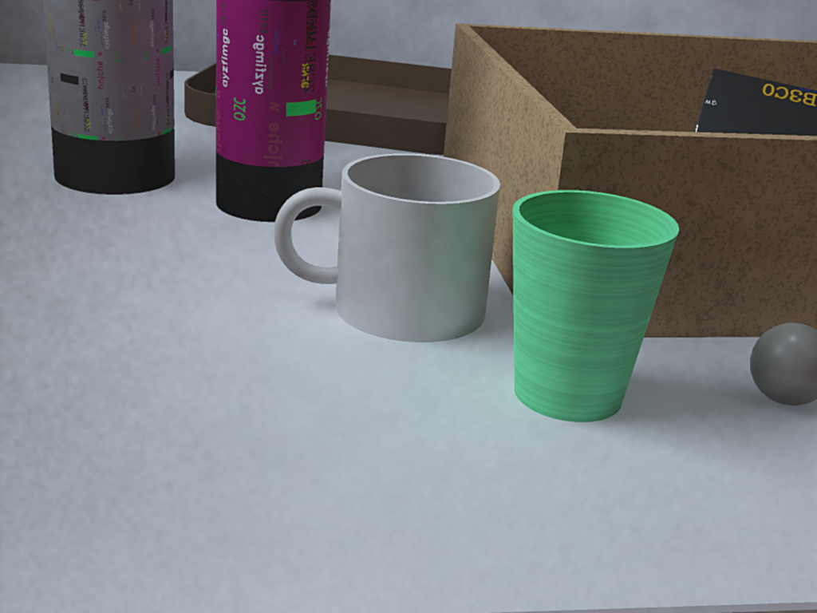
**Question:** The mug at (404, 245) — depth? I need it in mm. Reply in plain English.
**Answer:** In this image, the depth of the mug at (404, 245) is roughly 585 mm.

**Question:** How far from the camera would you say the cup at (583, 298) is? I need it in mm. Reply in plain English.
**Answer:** Relative to the camera, the cup at (583, 298) sits at a depth of 505 mm.

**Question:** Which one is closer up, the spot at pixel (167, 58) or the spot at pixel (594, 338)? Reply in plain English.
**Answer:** Of the two, the spot at pixel (167, 58) and the spot at pixel (594, 338), the one nearest the camera is the spot at pixel (594, 338).

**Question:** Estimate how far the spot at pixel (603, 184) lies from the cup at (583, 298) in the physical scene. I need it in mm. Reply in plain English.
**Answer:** The cup at (583, 298) and the spot at pixel (603, 184) are 109 mm apart.

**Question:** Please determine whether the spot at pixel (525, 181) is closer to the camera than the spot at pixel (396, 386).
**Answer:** No.

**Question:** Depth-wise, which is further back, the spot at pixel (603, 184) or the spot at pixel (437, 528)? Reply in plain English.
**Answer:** Between the spot at pixel (603, 184) and the spot at pixel (437, 528), the greater distance from the camera belongs to the spot at pixel (603, 184).

